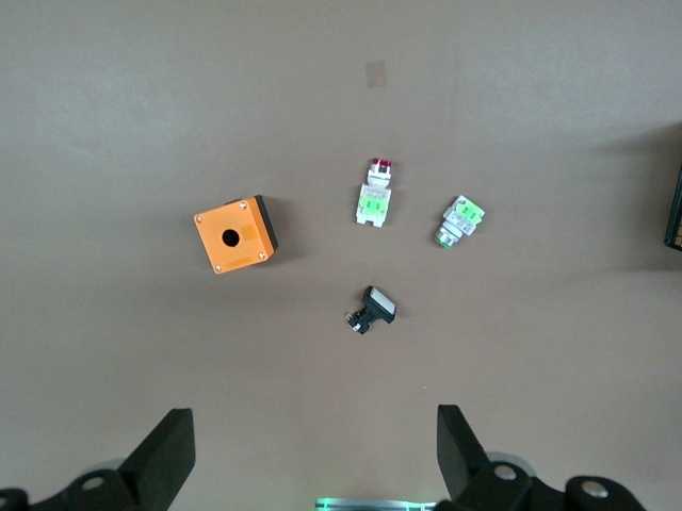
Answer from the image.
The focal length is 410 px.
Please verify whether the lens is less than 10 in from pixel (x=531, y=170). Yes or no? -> no
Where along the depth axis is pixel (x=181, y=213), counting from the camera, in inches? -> 22.1 in
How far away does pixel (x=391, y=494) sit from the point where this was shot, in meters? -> 0.669 m
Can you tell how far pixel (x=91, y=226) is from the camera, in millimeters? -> 574 mm
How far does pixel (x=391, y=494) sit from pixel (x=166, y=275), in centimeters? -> 49.6 cm
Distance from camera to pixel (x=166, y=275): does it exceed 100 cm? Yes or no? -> no
